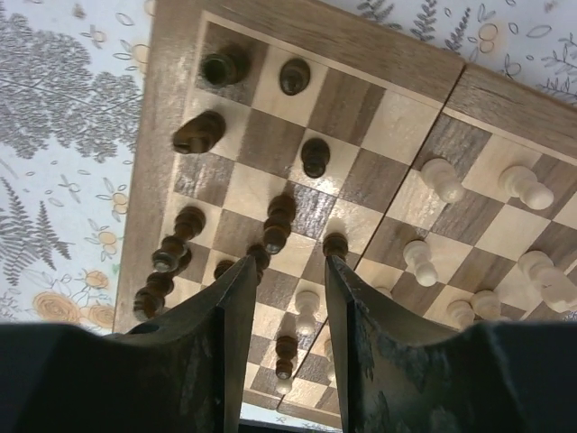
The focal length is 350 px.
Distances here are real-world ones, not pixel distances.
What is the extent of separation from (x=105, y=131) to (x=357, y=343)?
0.671 feet

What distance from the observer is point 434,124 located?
0.572 ft

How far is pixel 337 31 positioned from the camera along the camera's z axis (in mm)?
158

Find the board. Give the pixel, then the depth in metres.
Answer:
[315, 27], 0.158 metres

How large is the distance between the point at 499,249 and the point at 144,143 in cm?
21.2

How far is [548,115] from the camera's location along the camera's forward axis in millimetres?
168

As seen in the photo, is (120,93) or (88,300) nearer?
(120,93)

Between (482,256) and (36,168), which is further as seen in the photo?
(36,168)

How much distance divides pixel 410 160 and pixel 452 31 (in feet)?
0.22

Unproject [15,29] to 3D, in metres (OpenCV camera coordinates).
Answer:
(-0.151, -0.104, 0.191)

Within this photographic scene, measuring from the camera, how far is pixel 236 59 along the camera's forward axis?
0.520 ft

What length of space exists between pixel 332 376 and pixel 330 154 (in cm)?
17.5

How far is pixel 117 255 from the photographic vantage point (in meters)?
0.26

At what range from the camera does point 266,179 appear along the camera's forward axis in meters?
0.20

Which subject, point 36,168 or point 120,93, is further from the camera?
point 36,168

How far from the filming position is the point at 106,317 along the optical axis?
29.5cm

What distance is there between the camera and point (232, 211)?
207 mm

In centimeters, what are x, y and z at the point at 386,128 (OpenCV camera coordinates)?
(4.7, -4.6, 17.7)
